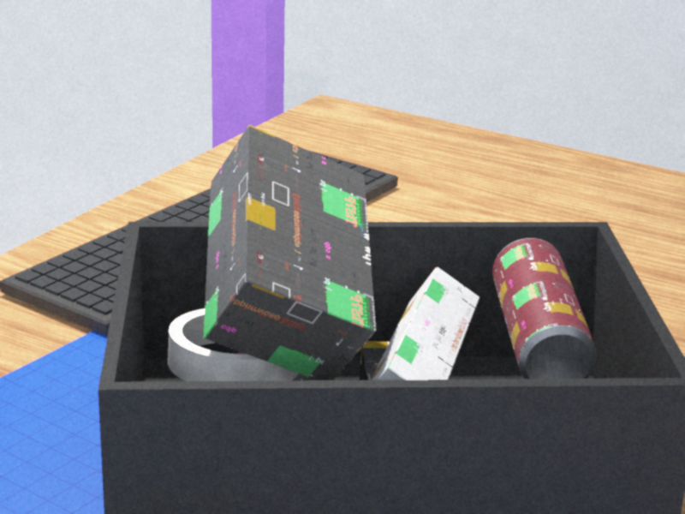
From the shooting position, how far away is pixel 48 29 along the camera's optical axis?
453.7 centimetres

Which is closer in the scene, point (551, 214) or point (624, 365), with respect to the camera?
point (624, 365)

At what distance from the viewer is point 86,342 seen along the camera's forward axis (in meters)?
1.19

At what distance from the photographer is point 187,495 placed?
3.032ft

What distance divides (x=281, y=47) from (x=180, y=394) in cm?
191.2

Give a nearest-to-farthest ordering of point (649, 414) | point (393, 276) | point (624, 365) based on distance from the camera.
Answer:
1. point (649, 414)
2. point (624, 365)
3. point (393, 276)

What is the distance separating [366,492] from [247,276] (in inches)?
6.31

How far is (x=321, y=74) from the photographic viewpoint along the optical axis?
164.97 inches

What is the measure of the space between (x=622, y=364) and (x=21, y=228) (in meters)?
2.27

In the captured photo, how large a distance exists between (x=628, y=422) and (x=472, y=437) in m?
0.10

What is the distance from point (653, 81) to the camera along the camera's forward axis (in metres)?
4.22

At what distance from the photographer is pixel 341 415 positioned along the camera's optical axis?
906 millimetres

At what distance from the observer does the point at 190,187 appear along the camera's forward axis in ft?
4.96

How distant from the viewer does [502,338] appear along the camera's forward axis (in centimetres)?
117.7

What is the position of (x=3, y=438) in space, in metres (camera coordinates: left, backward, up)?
(0.249, -1.056, -0.133)

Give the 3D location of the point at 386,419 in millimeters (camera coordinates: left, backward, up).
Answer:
(-28, -909, -103)

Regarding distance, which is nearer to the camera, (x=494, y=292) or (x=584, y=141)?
(x=494, y=292)

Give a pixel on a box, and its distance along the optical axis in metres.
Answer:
(429, 331), 1.015 metres
